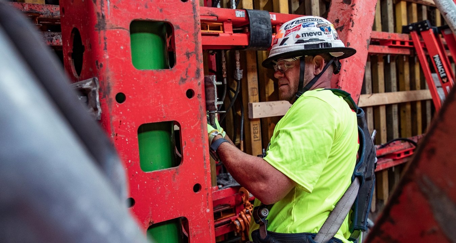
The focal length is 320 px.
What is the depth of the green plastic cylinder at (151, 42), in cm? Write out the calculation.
Endpoints: (149, 21), (149, 69)
Real size ≈ 17.1 cm
Size in the image = 69 - 21 = 48 px
Distance from the camera = focal length · real size / size in the image = 320 · 17.1 / 48 = 114.0 cm
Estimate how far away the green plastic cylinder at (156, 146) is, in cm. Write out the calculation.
Endpoints: (156, 122), (156, 170)
Real size ≈ 17.4 cm
Size in the image = 170 - 122 = 48 px
Distance from the camera = focal length · real size / size in the image = 320 · 17.4 / 48 = 116.0 cm
